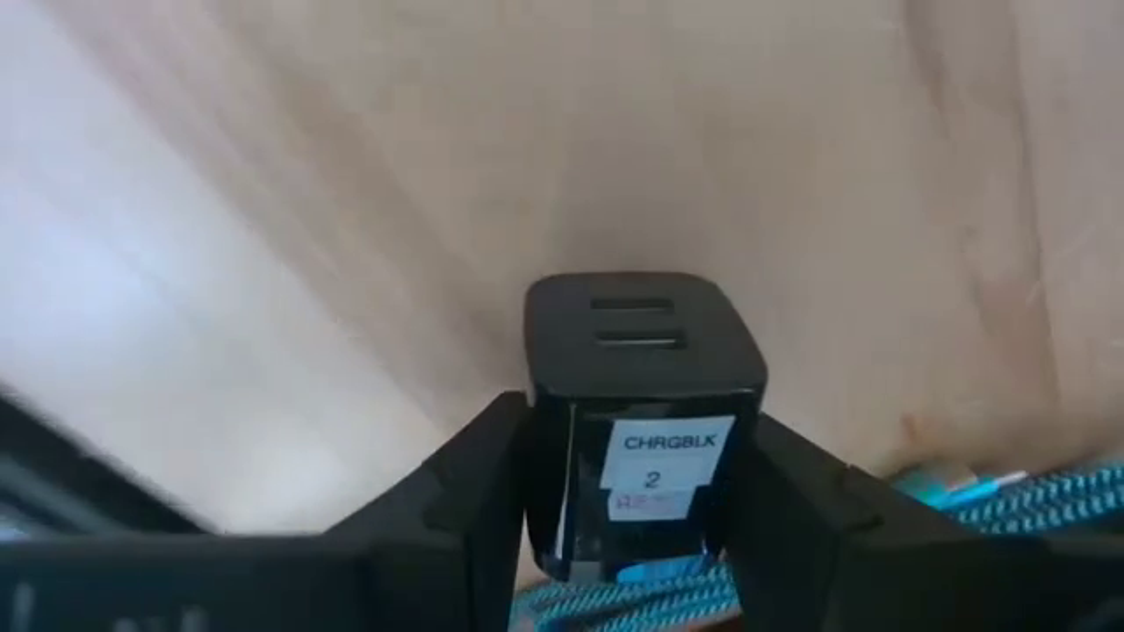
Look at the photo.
Q1. the small black charger cube at (x=645, y=380), width
A1. 3.0 centimetres

Q2. What does the small black charger cube at (x=645, y=380) measure lengthwise?
A2. 4.5 centimetres

